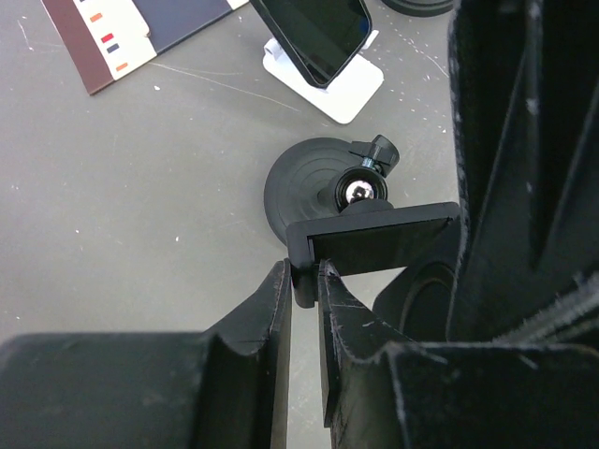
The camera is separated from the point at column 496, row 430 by 0.029 meters.
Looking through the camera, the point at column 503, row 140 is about 0.070 meters away.
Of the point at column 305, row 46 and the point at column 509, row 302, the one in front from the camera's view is the point at column 509, row 302.
